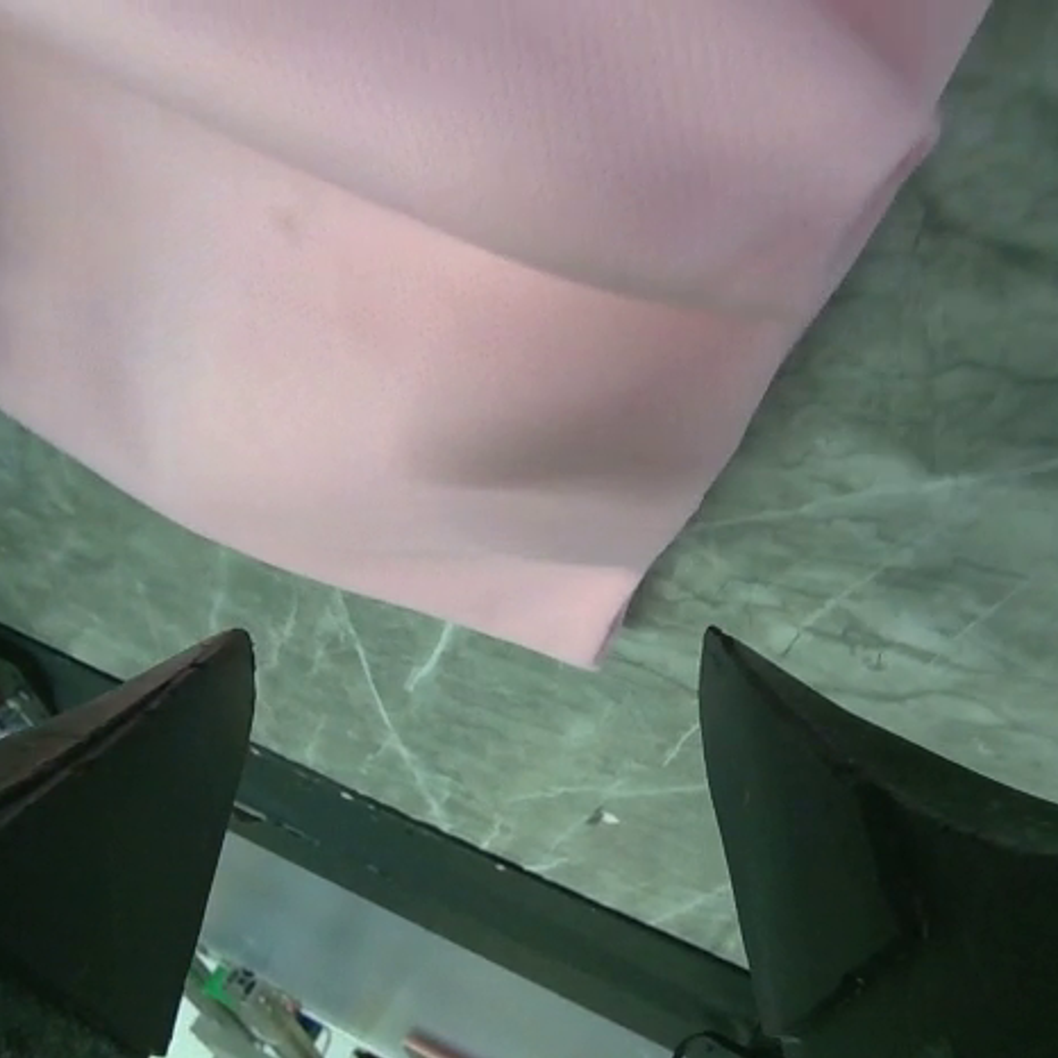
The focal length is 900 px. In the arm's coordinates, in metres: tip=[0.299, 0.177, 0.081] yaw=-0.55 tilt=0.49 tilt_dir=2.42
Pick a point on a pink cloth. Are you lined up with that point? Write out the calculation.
Pink cloth: pixel (423, 296)
Where the gripper would land: (566, 516)
Offset right in the image ≈ -0.027 m
Offset up in the image ≈ 0.042 m
Image right, in the arm's axes = (cos(yaw), sin(yaw)) = (cos(-0.55), sin(-0.55)) = (0.853, -0.523)
Image up, in the arm's axes = (-sin(yaw), cos(yaw)) = (0.523, 0.853)
Move = offset right · image right + offset up · image up = -0.027 · (0.853, -0.523) + 0.042 · (0.523, 0.853) = (-0.001, 0.050) m
Goal = tip + move = (0.299, 0.177) + (-0.001, 0.050) = (0.298, 0.227) m
Length of the move = √((-0.001)² + 0.050²) = 0.050 m
Lined up (within 0.02 m)? 0.050 ≥ 0.02, so no
